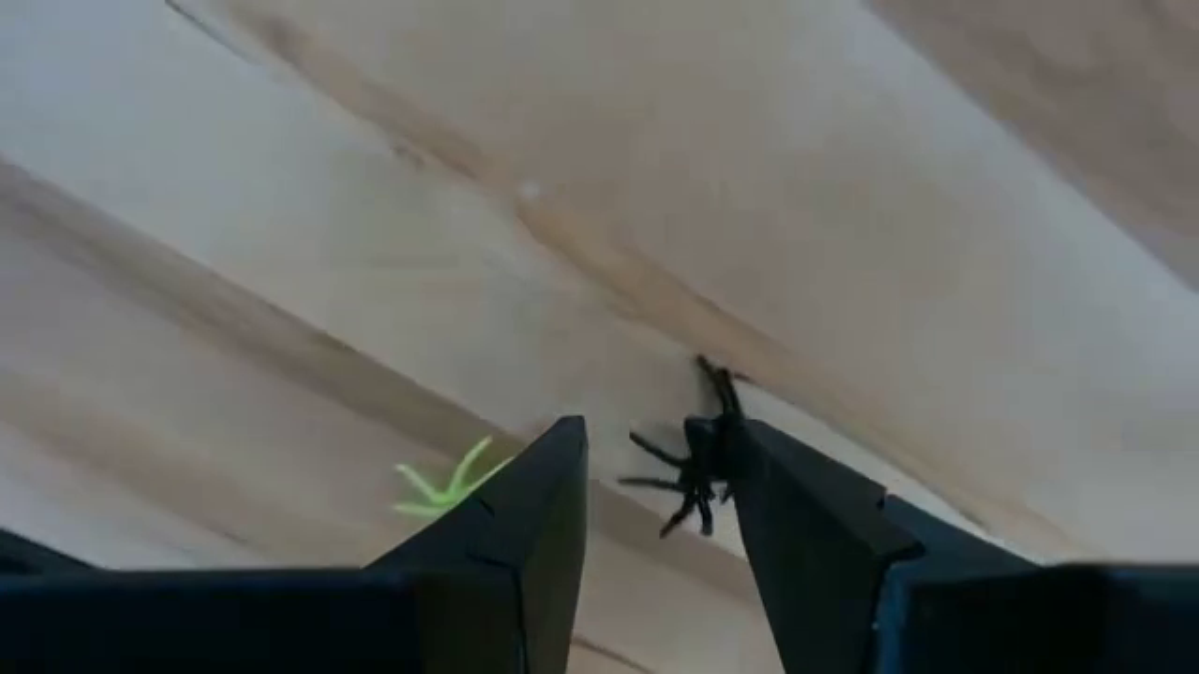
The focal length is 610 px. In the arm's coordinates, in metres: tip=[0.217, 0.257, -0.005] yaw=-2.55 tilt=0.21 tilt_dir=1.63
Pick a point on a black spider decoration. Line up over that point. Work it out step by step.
Black spider decoration: pixel (688, 480)
Spot straight below the gripper: (672, 427)
Offset right in the picture ≈ 0.005 m
Offset up in the picture ≈ -0.013 m
Picture right, in the arm's axes = (cos(yaw), sin(yaw)) = (cos(-2.55), sin(-2.55)) = (-0.830, -0.558)
Picture up, in the arm's axes = (-sin(yaw), cos(yaw)) = (0.558, -0.830)
Move = offset right * picture right + offset up * picture up = 0.005 * (-0.830, -0.558) + (-0.013) * (0.558, -0.830) = (-0.011, 0.008) m
Goal = tip + move = (0.217, 0.257) + (-0.011, 0.008) = (0.206, 0.265) m
Length of the move = sqrt((-0.011)^2 + 0.008^2) = 0.014 m
Lined up already (within 0.02 m)? 0.014 < 0.02, so yes
